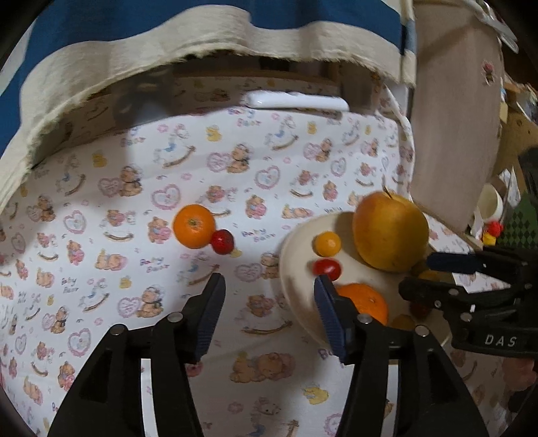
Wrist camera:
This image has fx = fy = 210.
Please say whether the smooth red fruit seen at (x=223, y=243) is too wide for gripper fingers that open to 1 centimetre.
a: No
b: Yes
b

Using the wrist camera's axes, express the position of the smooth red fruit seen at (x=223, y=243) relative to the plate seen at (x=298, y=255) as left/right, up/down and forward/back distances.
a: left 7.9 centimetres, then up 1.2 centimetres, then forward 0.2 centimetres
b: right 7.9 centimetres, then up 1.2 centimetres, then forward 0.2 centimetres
a

